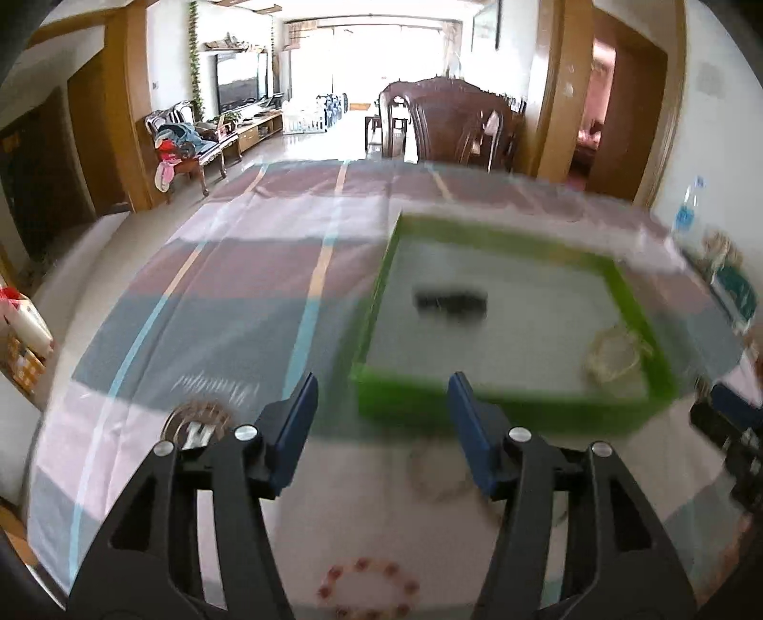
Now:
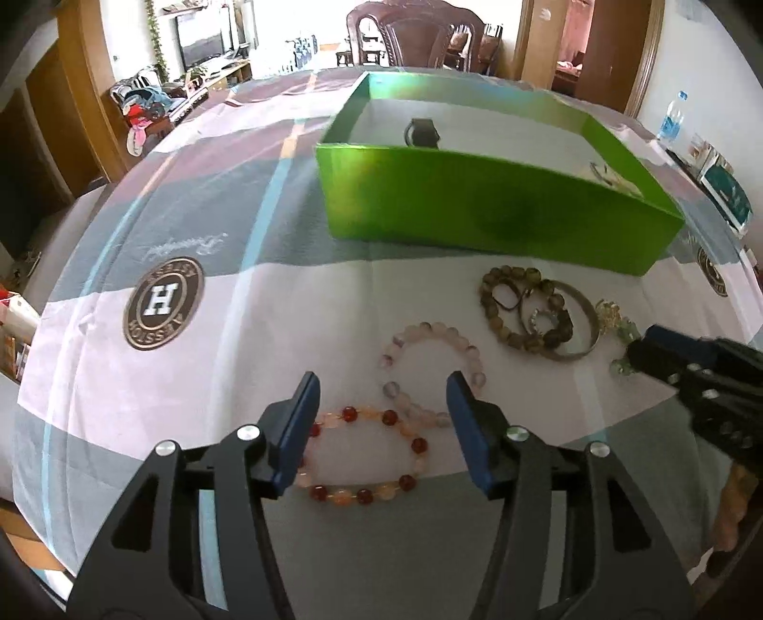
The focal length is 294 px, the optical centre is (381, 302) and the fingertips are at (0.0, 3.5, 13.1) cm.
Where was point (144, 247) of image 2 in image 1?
[176, 371]
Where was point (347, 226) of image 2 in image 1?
[375, 412]
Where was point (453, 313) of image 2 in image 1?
[458, 513]
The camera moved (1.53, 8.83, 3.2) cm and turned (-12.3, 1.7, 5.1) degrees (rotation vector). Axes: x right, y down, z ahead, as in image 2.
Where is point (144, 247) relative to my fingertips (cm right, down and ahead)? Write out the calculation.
Match in image 1: (176, 371)
Lens distortion: too large to triangulate
Depth by eye ≈ 20.4 cm
Right of the camera ≈ -22.1 cm
Down from the camera ≈ -5.1 cm
Offset = (right, down, depth) − fingertips = (-22.1, -5.1, 20.4) − (0.0, 3.5, 13.1) = (-22.1, -8.6, 7.3) cm
Would closing now pinch that exact spot? no
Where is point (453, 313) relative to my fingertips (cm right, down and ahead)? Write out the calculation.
Match in image 1: (458, 513)
Lens distortion: too large to triangulate
Depth by eye ≈ 16.8 cm
Right of the camera = (x − centre x) × depth ÷ focal length = (453 − 381) × 16.8 ÷ 294 = 4.1 cm
Down from the camera = (y − centre y) × depth ÷ focal length = (313 − 302) × 16.8 ÷ 294 = 0.6 cm
Offset = (right, down, depth) − fingertips = (4.1, 0.6, 16.8) − (0.0, 3.5, 13.1) = (4.1, -2.9, 3.7) cm
Would closing now pinch that exact spot? no
